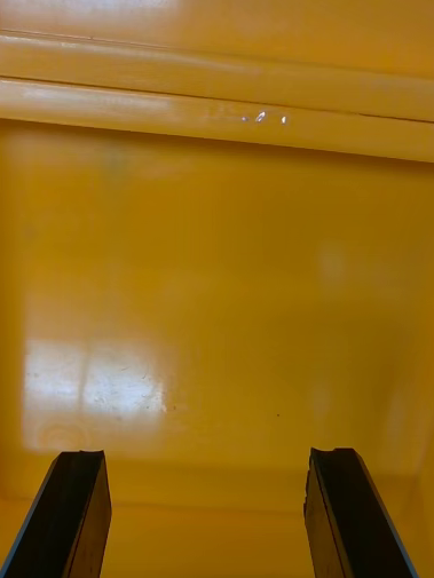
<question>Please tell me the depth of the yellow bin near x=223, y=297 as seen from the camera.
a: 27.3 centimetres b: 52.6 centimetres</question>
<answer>a</answer>
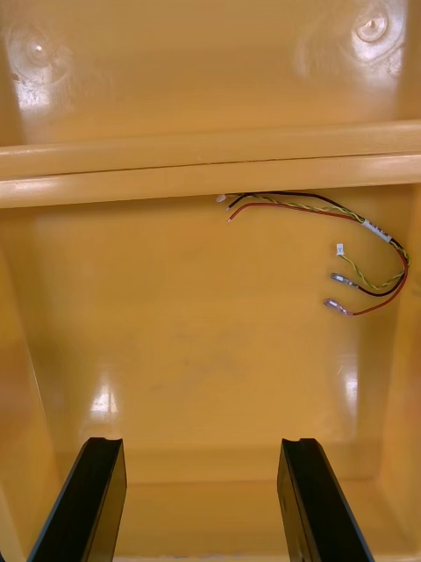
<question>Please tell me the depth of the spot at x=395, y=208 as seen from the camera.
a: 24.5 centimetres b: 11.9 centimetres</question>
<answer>a</answer>
